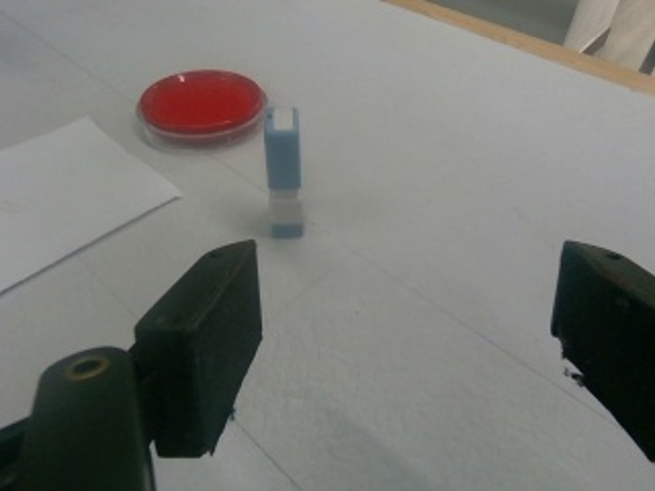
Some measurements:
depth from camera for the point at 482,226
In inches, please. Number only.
9.1
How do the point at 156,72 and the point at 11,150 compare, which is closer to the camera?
point at 11,150
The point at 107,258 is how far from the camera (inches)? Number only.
8.5
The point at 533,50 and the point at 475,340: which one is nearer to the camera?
point at 475,340
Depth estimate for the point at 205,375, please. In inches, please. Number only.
2.9
